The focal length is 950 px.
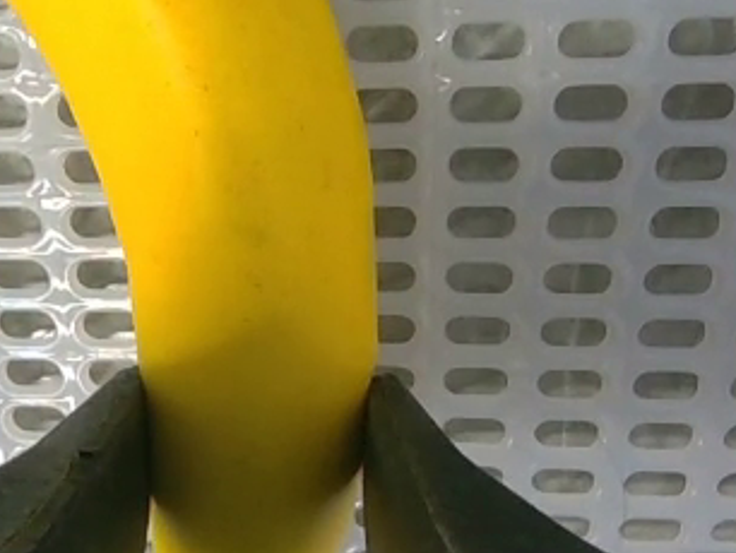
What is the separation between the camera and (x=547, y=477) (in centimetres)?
17.1

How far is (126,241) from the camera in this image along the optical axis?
0.122 m

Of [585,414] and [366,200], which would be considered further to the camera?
[585,414]

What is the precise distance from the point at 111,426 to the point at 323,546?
0.145 ft

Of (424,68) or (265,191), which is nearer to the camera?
(265,191)

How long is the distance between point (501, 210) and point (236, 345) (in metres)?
0.055

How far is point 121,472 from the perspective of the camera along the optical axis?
11.2 centimetres

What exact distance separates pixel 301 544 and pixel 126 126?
0.066 meters

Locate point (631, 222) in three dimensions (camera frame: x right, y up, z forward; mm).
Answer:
(42, 9, 154)

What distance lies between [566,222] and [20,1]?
8.9 cm

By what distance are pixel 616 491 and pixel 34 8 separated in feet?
0.412

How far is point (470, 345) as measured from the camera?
163 millimetres

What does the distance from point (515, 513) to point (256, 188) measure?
0.047 metres

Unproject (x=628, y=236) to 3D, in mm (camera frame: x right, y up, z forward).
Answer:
(41, 6, 155)

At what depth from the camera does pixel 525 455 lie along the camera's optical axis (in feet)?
0.557

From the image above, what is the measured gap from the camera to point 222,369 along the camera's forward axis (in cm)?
12.0

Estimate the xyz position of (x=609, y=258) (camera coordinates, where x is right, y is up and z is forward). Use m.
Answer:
(0.039, 0.003, 0.156)

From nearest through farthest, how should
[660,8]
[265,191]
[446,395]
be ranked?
[265,191], [660,8], [446,395]

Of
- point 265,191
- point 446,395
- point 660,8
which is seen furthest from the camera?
point 446,395

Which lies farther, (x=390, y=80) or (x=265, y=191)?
(x=390, y=80)

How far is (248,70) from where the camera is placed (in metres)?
0.108

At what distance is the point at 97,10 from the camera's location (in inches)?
4.17

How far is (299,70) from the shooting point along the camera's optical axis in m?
0.112
